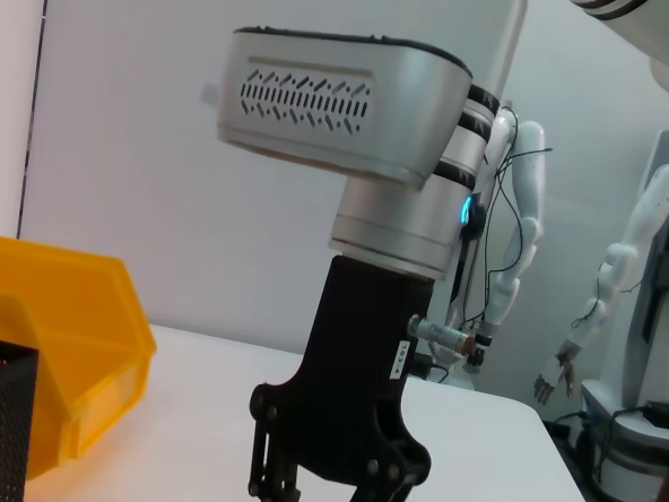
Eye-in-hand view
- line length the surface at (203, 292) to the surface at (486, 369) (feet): 7.6
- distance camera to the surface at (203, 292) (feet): 2.5
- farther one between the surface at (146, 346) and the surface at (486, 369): surface at (486, 369)
